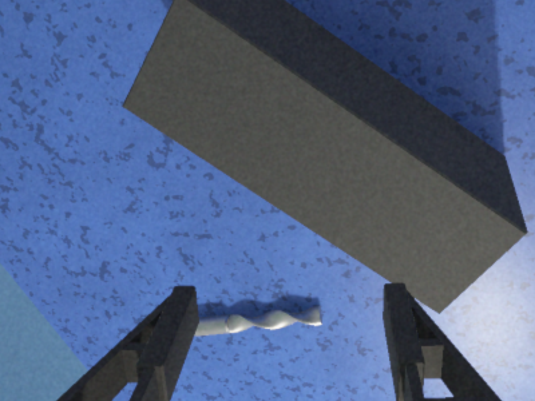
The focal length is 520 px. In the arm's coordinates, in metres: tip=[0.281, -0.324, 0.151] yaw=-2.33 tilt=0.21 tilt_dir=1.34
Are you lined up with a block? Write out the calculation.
Block: pixel (328, 138)
Where the gripper would land: (337, 171)
Offset right in the image ≈ -0.004 m
Offset up in the image ≈ 0.014 m
Image right, in the arm's axes = (cos(yaw), sin(yaw)) = (cos(-2.33), sin(-2.33)) = (-0.688, -0.725)
Image up, in the arm's axes = (-sin(yaw), cos(yaw)) = (0.725, -0.688)
Move = offset right × image right + offset up × image up = -0.004 × (-0.688, -0.725) + 0.014 × (0.725, -0.688) = (0.013, -0.007) m
Goal = tip + move = (0.281, -0.324) + (0.013, -0.007) = (0.294, -0.331) m
Distance to move = √(0.013² + (-0.007)²) = 0.015 m
Lined up (within 0.02 m)? 0.015 < 0.02, so yes
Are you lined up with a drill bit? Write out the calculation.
Drill bit: pixel (262, 320)
Where the gripper would land: (337, 171)
Offset right in the image ≈ -0.061 m
Offset up in the image ≈ -0.148 m
Image right, in the arm's axes = (cos(yaw), sin(yaw)) = (cos(-2.33), sin(-2.33)) = (-0.688, -0.725)
Image up, in the arm's axes = (-sin(yaw), cos(yaw)) = (0.725, -0.688)
Move = offset right × image right + offset up × image up = -0.061 × (-0.688, -0.725) + (-0.148) × (0.725, -0.688) = (-0.065, 0.146) m
Goal = tip + move = (0.281, -0.324) + (-0.065, 0.146) = (0.216, -0.178) m
Distance to move = √((-0.065)² + 0.146²) = 0.160 m
Lined up (within 0.02 m)? 0.160 ≥ 0.02, so no
